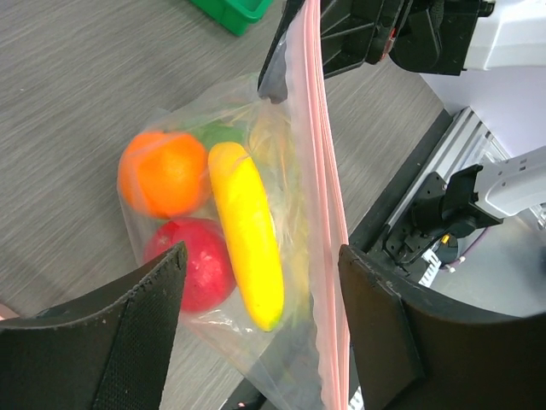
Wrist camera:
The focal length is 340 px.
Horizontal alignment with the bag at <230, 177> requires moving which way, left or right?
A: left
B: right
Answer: A
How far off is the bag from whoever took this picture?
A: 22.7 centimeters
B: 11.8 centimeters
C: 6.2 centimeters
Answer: A
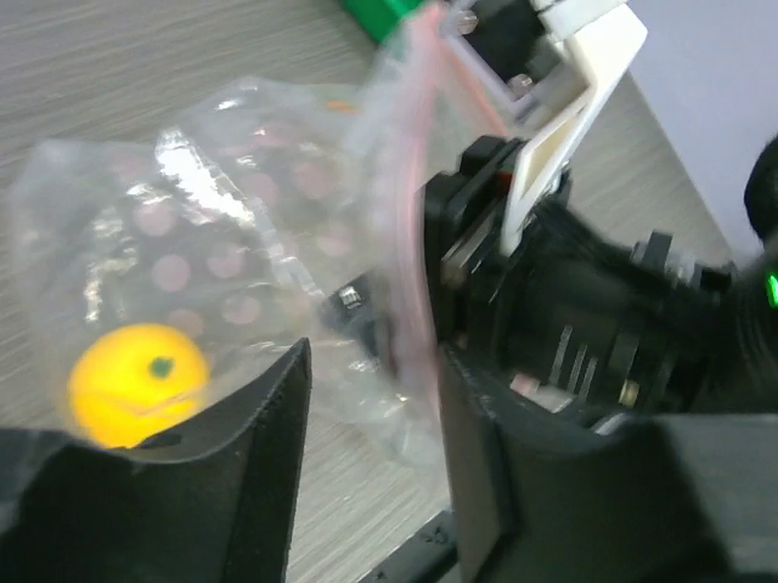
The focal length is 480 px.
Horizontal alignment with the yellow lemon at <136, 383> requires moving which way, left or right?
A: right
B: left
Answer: B
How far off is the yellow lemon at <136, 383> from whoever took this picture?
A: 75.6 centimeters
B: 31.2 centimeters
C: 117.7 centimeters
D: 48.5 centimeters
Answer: B
